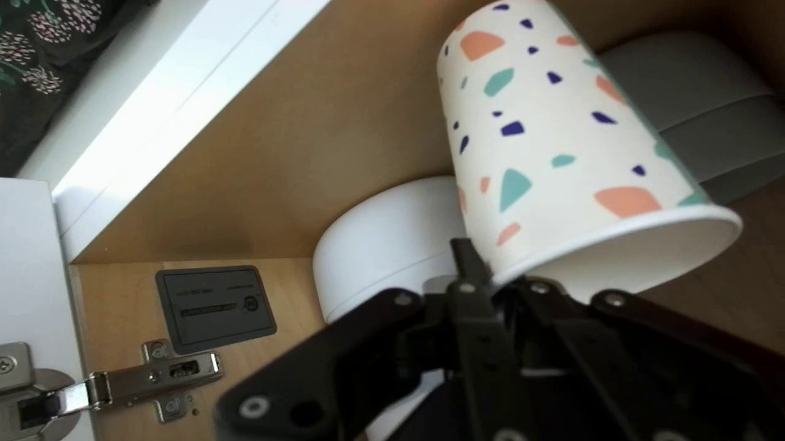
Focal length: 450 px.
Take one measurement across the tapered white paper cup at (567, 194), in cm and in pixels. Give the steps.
True span ~ 13.7 cm
Opposite edges: (441, 51), (649, 286)
Span in the image = sqrt((649 - 441)**2 + (286 - 51)**2) = 314 px
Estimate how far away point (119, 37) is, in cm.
91.1
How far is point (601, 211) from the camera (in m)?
0.126
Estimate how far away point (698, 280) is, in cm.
36.8
